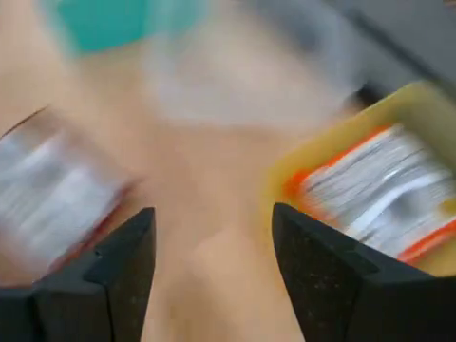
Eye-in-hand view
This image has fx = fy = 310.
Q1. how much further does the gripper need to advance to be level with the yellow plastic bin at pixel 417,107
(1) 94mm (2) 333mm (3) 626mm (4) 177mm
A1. (4)

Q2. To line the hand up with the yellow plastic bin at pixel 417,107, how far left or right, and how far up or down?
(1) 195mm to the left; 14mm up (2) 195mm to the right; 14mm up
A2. (2)

